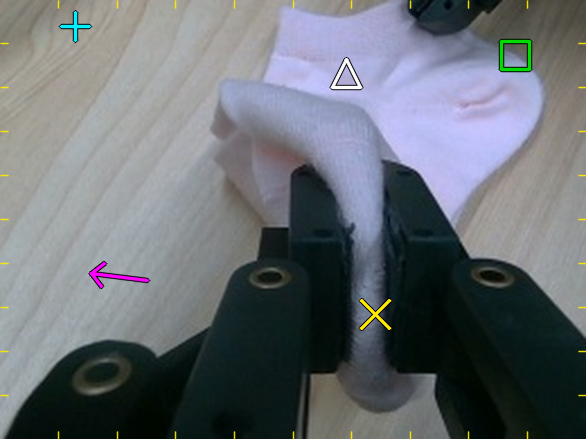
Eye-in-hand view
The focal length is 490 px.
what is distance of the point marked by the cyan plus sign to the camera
7.6 inches
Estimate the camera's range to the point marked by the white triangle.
7.0 inches
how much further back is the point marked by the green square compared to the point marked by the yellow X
3.8 inches
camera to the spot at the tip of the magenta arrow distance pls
6.0 inches
